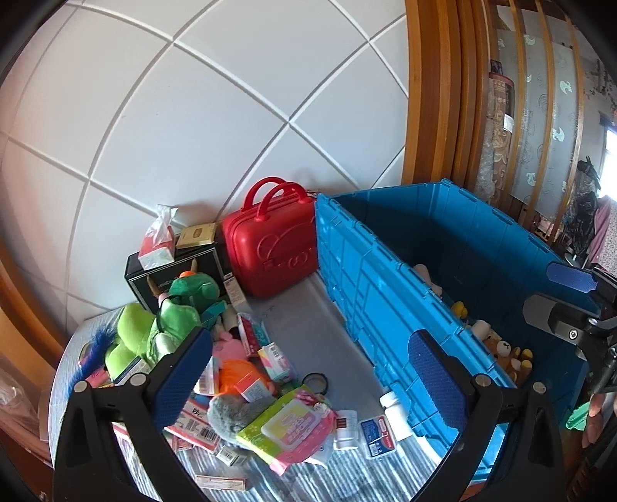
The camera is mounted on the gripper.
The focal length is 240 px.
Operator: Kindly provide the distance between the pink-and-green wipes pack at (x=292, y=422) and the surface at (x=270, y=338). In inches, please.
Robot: About 10.0 inches.
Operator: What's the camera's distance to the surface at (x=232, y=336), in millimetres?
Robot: About 506 millimetres.
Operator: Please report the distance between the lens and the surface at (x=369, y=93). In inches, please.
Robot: About 24.9 inches.
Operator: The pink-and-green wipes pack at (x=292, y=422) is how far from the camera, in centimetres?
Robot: About 32.4 centimetres.
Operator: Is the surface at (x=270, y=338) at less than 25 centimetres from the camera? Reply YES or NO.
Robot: NO.
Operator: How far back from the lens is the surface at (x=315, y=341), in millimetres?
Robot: About 547 millimetres.
